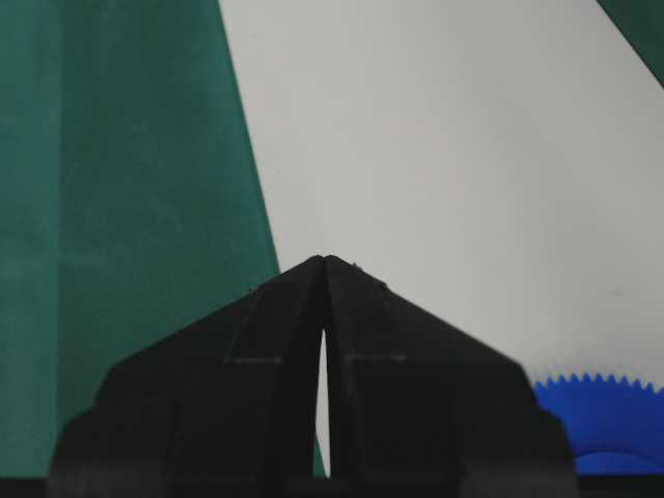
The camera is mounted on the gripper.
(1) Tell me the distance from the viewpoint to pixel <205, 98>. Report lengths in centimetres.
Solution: From the lens, pixel <205, 98> is about 40.7 cm away.
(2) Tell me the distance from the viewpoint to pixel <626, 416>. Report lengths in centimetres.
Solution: From the lens, pixel <626, 416> is about 26.3 cm away.
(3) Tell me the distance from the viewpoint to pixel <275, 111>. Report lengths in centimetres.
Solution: From the lens, pixel <275, 111> is about 38.7 cm away.
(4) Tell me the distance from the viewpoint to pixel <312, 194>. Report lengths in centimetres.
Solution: From the lens, pixel <312, 194> is about 35.1 cm away.
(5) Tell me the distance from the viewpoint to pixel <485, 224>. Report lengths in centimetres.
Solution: From the lens, pixel <485, 224> is about 32.3 cm away.
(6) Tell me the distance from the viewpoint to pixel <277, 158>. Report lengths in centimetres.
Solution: From the lens, pixel <277, 158> is about 36.8 cm away.
